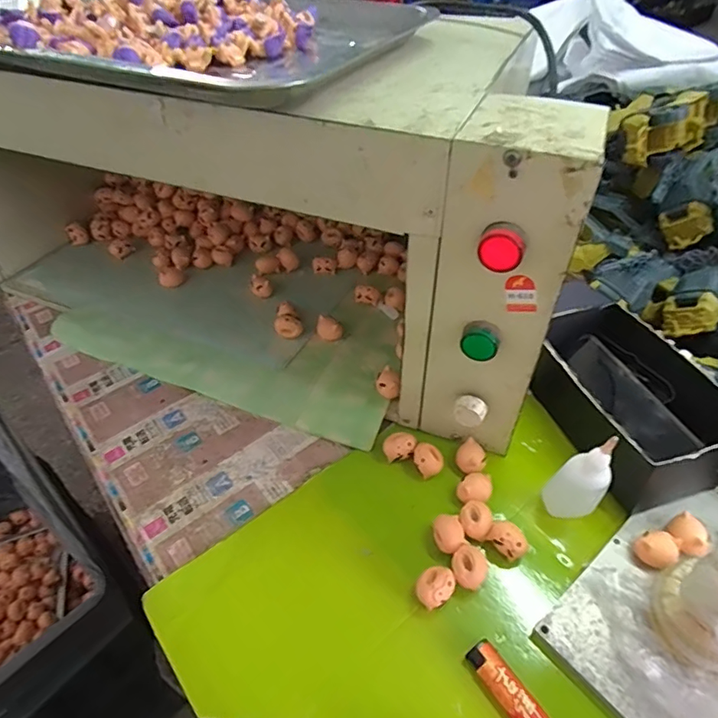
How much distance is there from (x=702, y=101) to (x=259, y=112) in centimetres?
55.1

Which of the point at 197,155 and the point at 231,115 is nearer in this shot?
the point at 231,115

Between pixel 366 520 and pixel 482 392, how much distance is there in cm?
14.6

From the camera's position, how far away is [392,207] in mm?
340

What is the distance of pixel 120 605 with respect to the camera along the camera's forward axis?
0.689 meters

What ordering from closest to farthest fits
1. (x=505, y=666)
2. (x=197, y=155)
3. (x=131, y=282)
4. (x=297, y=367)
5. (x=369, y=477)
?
(x=505, y=666) → (x=197, y=155) → (x=369, y=477) → (x=297, y=367) → (x=131, y=282)

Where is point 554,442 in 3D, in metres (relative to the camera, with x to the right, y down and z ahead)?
(0.186, 0.080, 0.484)

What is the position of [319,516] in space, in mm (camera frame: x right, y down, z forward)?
(-33, 133, 429)

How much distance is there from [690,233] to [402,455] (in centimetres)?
41.3

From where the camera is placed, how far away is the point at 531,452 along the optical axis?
1.554ft

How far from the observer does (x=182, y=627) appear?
37.0 centimetres

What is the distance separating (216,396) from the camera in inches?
21.18

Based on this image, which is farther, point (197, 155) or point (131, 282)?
point (131, 282)

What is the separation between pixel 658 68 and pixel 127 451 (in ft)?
2.695

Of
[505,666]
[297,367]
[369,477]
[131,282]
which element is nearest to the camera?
[505,666]

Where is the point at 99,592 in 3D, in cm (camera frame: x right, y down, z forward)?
(-34.0, 30.6, 66.7)

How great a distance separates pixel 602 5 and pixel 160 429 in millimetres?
832

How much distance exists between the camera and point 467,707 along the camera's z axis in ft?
1.108

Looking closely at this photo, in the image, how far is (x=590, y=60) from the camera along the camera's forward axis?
789 millimetres

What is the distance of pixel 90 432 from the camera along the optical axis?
1.693 ft

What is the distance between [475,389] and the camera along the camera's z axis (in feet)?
1.386

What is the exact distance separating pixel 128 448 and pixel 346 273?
332 millimetres
